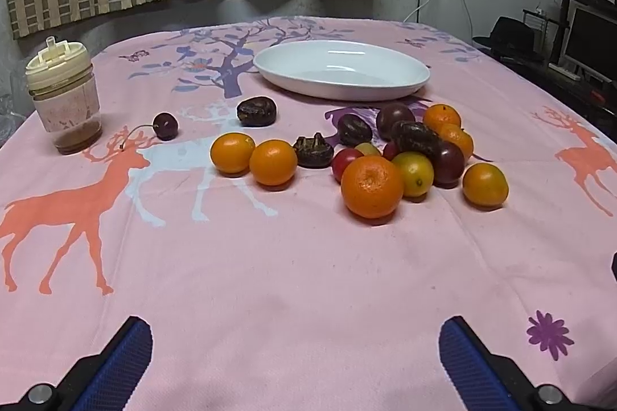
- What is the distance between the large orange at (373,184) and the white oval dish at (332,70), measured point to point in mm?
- around 347 millimeters
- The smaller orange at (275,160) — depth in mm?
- around 273 millimeters
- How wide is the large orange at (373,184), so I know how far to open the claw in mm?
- around 45 millimeters
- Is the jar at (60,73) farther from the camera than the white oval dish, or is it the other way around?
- the white oval dish
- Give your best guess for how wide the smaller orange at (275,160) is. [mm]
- around 38 millimeters
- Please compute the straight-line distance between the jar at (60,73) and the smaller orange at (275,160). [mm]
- around 260 millimeters
